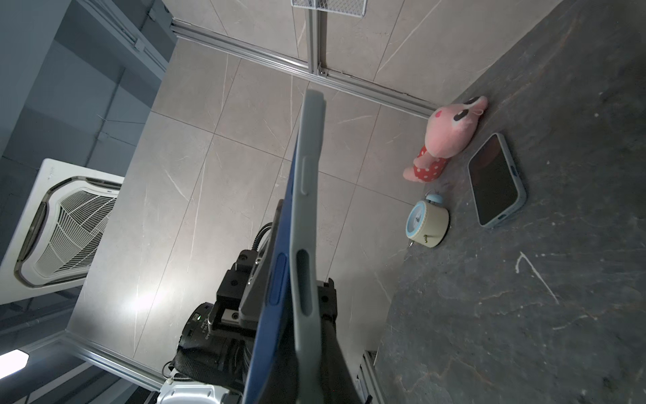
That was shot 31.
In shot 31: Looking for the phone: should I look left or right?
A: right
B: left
A
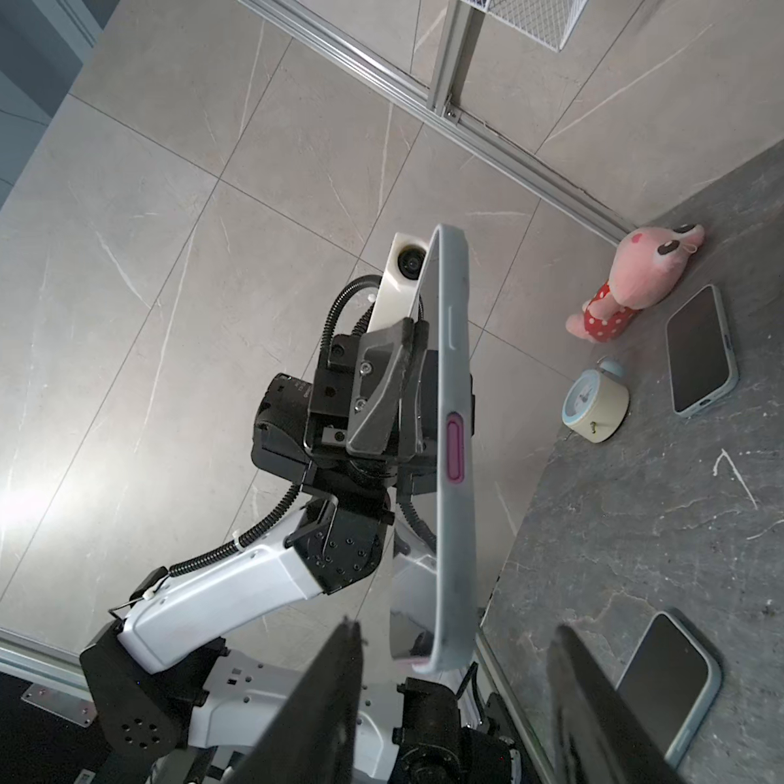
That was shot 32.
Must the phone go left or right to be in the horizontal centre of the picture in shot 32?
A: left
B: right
A
